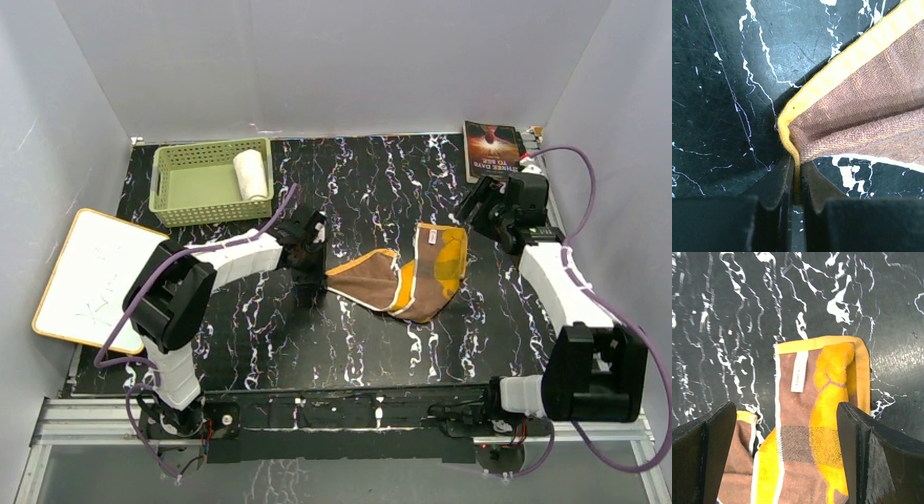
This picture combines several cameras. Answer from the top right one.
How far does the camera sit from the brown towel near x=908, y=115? Approx. 14.9 cm.
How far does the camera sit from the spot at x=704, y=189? Approx. 14.6 cm.
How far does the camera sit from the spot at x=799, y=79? Approx. 13.1 cm.
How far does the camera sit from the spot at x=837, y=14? Approx. 12.0 cm.
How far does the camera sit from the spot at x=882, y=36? Approx. 13.1 cm.
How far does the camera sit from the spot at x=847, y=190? Approx. 19.4 cm.
